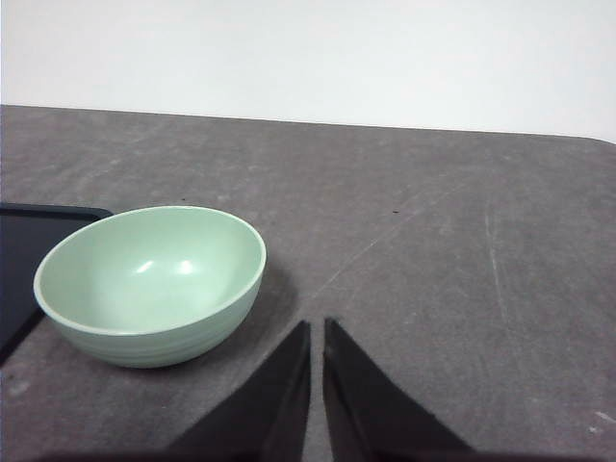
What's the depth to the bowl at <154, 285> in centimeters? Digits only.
33.4
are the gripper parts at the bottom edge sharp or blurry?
blurry, out of focus
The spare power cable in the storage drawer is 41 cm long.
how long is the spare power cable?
The spare power cable is 41 cm long.
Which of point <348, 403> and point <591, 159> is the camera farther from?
point <591, 159>
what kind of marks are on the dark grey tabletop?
faint scratches and small specks
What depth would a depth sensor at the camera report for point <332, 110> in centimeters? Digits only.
69.3
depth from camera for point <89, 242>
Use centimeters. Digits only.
30.3
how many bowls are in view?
just one
